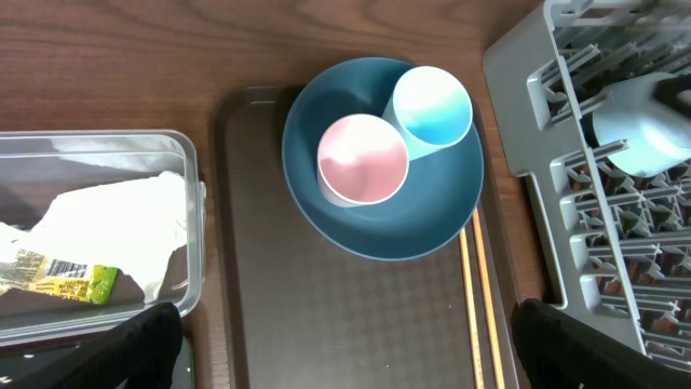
- Looking at the image, are the gripper's fingertips to the left or to the right of the dark-blue plate at pixel x=396, y=230?
- left
- If the dark-blue plate at pixel x=396, y=230 marks the destination, how far should the brown tray at pixel x=343, y=320 travel left/right, up/down and forward/back as the camera sees it?
- right 5.5 centimetres / up 8.6 centimetres / forward 2.1 centimetres
